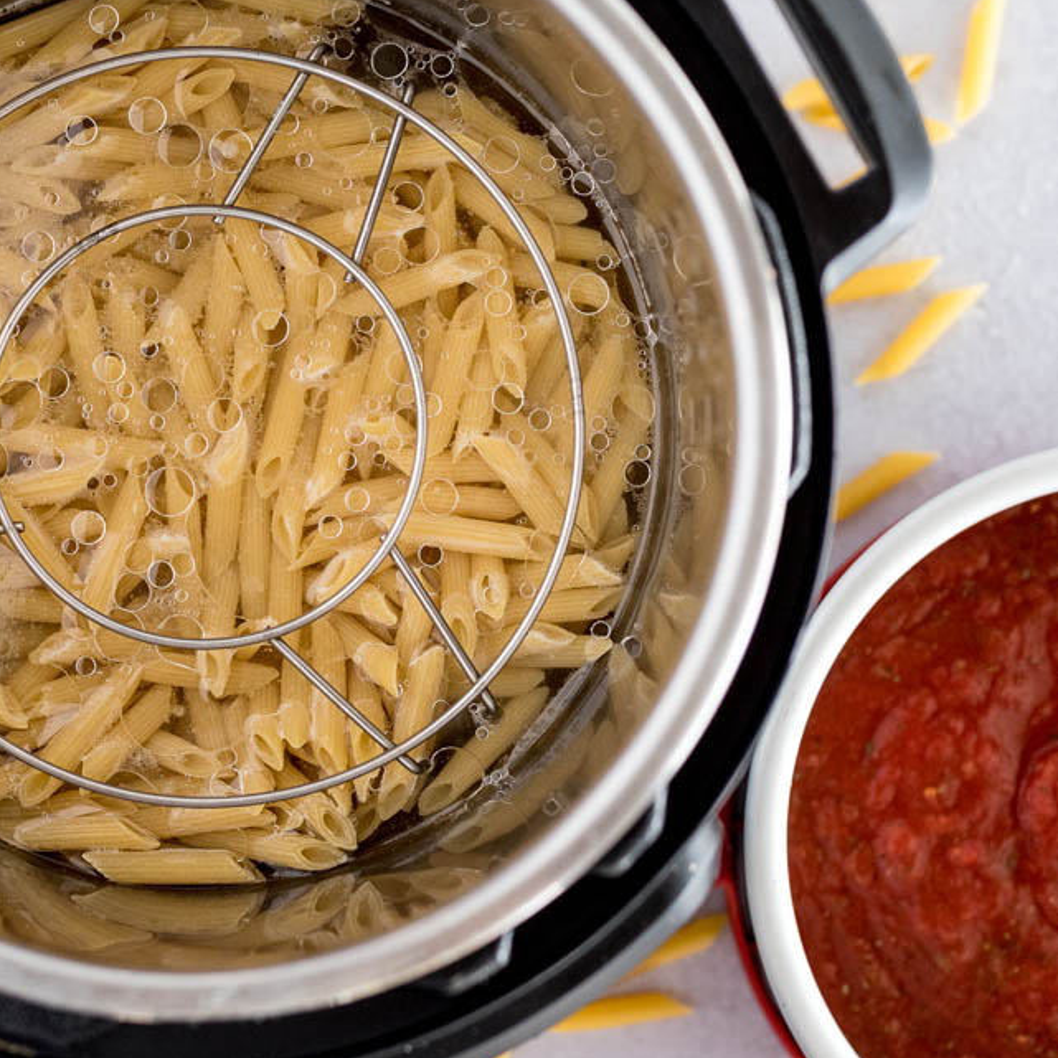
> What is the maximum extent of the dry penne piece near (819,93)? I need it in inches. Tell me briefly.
About 1.6 inches, I think.
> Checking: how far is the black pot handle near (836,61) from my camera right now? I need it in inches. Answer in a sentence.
The depth is 19.2 inches.
